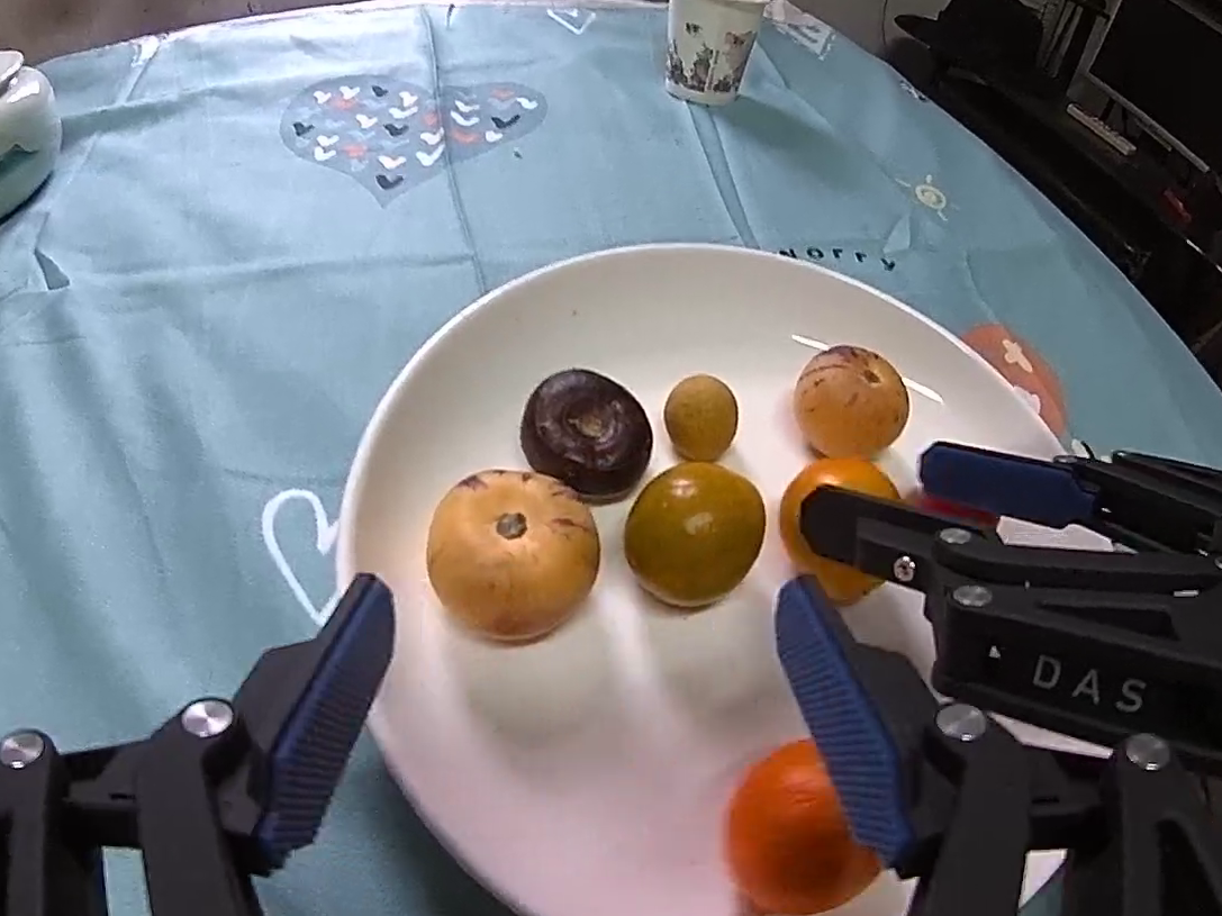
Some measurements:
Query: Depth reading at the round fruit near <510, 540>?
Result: 16.9 centimetres
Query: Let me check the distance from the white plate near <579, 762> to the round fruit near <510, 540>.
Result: 6.2 centimetres
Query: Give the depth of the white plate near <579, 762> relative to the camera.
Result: 16.2 centimetres
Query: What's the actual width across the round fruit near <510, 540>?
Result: 4.4 centimetres
